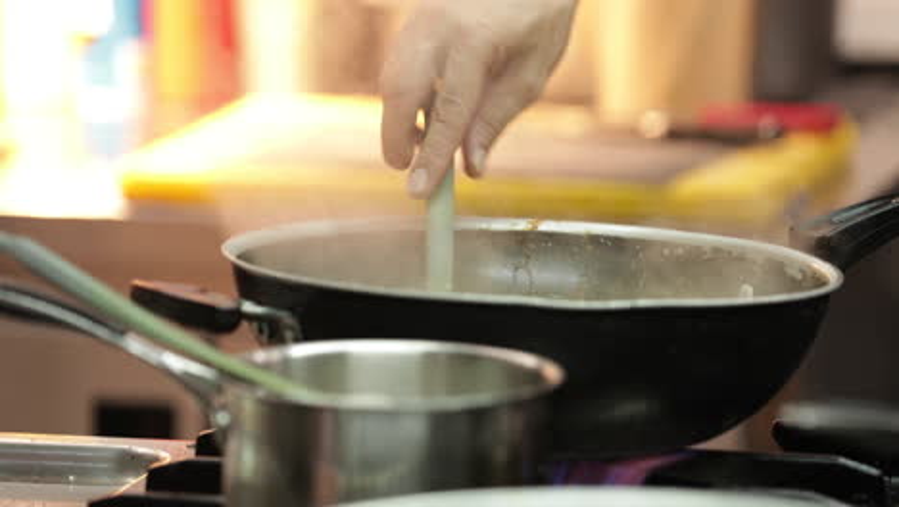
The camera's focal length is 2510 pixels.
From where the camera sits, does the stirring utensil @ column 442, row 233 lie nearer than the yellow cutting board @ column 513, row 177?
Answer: yes
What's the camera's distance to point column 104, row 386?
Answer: about 2.02 meters
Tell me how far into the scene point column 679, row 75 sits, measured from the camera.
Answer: about 2.64 meters
